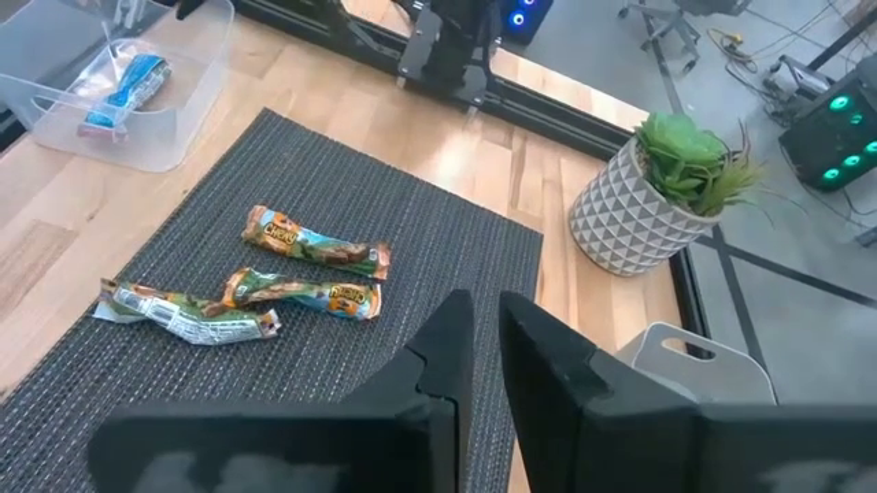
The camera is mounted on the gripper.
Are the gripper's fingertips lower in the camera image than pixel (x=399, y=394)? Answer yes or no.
No.
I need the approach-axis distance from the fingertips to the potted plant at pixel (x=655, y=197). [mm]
346
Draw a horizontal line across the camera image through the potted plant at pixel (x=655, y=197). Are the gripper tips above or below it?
Below.
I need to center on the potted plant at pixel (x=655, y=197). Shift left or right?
right
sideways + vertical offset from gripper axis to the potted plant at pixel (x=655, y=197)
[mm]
214 right / 58 down
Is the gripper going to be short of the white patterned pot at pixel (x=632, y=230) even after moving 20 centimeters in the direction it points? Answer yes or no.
Yes.
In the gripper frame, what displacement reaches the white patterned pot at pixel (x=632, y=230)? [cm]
20.5 right / 10.1 down / 36.7 forward
